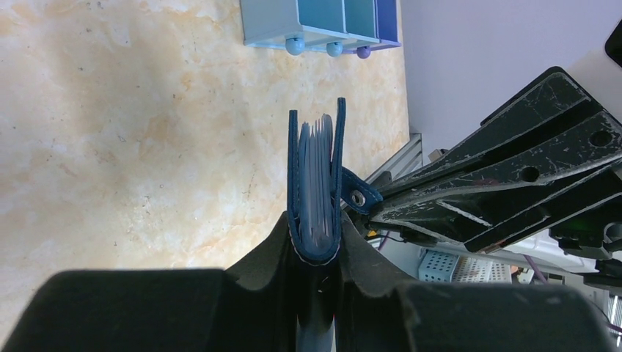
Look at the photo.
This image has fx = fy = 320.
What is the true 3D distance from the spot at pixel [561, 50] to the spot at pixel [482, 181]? Just about 580 mm.
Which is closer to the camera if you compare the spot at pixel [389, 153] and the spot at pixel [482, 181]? The spot at pixel [482, 181], by the look of it.
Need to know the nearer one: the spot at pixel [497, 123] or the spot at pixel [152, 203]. The spot at pixel [497, 123] is nearer.
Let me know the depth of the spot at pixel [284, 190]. The spot at pixel [284, 190] sits about 375 mm away.
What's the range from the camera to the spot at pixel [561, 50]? I'd say 559 mm.
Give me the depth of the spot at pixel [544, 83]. Somewhere near 164 mm.
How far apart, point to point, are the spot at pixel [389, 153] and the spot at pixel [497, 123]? Just about 460 mm.
